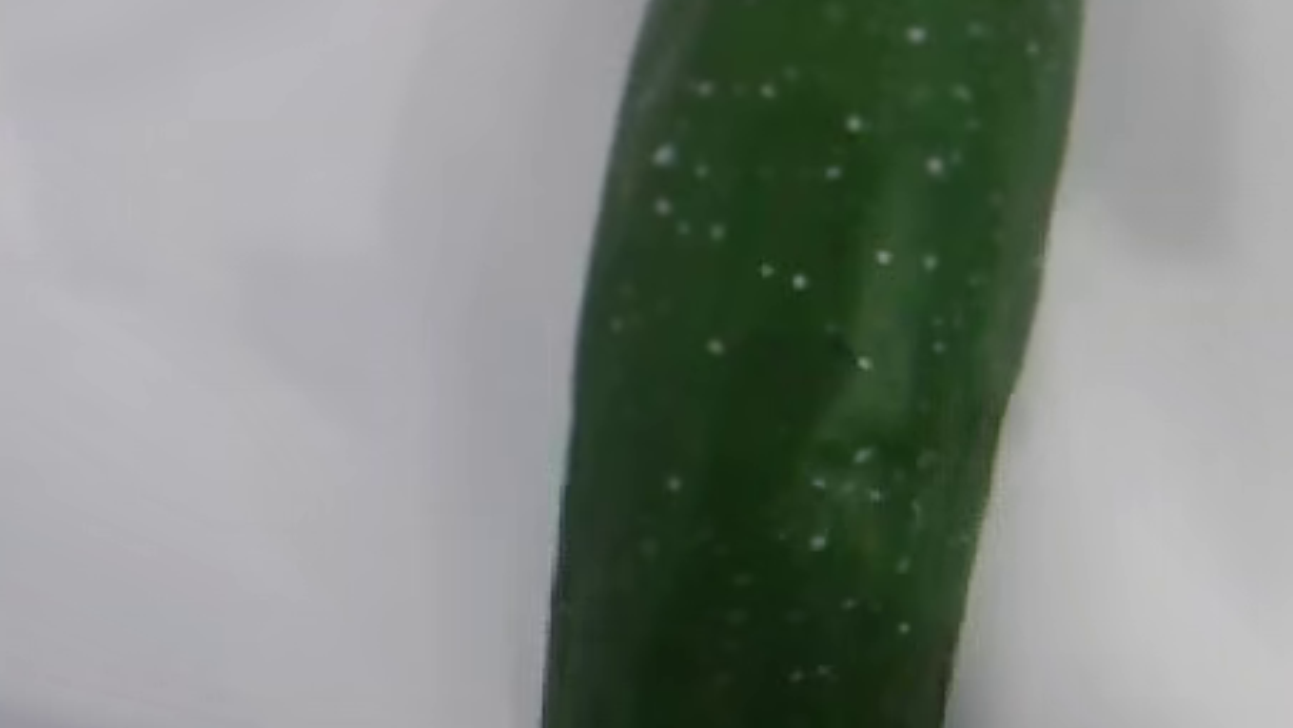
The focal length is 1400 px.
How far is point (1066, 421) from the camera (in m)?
0.167
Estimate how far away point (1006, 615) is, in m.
0.173
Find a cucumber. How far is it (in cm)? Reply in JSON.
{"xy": [794, 595], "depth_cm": 13.3}
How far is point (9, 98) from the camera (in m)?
0.184
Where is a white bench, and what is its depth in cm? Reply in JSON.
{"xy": [169, 366], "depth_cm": 18.8}
